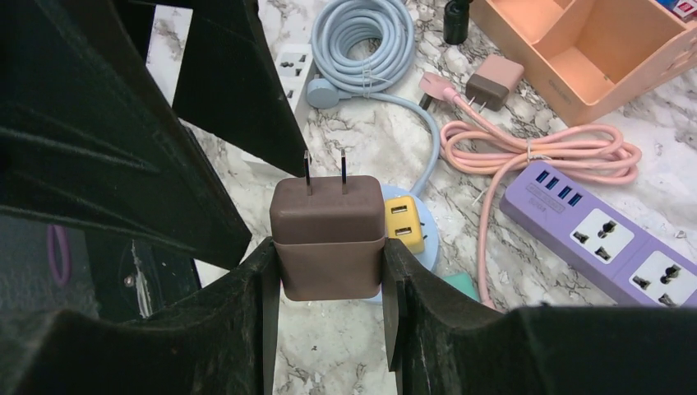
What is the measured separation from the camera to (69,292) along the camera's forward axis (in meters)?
0.419

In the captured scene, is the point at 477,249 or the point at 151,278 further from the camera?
the point at 151,278

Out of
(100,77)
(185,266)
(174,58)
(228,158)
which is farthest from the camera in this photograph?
(174,58)

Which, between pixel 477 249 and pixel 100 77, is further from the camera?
pixel 477 249

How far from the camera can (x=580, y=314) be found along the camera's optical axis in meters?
0.034

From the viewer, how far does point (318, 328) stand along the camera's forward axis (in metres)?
0.338

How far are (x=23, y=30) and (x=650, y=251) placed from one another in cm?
36.4

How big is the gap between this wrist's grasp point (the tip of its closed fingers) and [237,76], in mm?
89

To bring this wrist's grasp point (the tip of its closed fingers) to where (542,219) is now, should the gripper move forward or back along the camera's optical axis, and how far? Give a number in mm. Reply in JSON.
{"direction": "forward", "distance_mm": 144}

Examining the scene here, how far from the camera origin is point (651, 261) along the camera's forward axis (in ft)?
0.870

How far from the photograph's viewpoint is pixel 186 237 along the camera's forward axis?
0.107 m

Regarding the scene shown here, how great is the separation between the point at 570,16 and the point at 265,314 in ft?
1.215

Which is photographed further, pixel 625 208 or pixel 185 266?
pixel 185 266

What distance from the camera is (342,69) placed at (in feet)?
1.271

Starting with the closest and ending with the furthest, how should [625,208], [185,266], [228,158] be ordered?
[625,208] < [185,266] < [228,158]

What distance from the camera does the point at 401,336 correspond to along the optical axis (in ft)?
0.332

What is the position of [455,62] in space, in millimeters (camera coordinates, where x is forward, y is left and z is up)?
(400, -118, 154)

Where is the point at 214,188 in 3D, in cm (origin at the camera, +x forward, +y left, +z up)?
(10.2, 3.9, 0.3)

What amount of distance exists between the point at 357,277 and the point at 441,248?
21.4 cm

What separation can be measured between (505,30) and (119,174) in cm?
38.2

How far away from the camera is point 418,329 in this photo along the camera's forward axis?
8.0 centimetres

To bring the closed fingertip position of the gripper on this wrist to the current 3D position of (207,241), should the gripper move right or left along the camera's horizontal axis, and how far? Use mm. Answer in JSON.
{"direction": "left", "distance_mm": 37}

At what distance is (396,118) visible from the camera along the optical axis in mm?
394

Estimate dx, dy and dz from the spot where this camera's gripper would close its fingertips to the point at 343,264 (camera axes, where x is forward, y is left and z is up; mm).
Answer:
(-18, -4, -5)

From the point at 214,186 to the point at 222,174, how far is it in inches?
13.59

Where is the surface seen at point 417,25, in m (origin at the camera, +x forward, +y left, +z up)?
(0.430, -0.080, 0.212)

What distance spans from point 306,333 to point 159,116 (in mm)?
289
